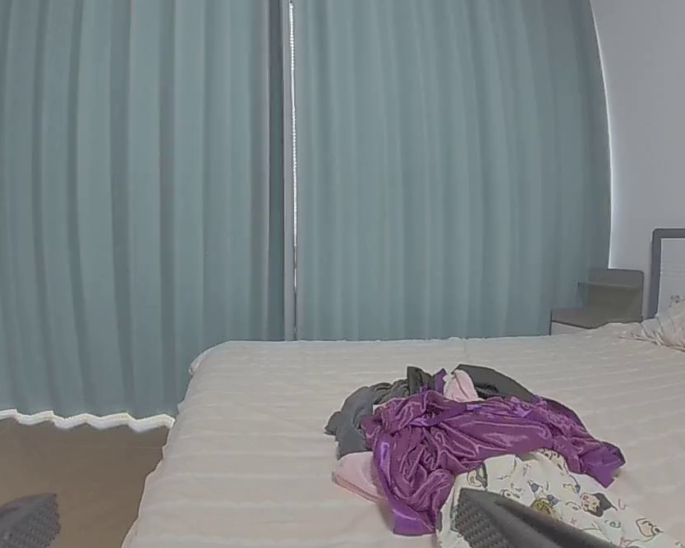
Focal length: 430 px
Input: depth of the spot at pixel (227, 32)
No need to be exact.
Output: 1.6 metres
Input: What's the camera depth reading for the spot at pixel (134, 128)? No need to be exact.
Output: 1.5 metres
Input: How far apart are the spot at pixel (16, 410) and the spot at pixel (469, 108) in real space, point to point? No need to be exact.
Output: 2.5 metres
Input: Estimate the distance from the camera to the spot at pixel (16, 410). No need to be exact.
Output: 1.5 metres
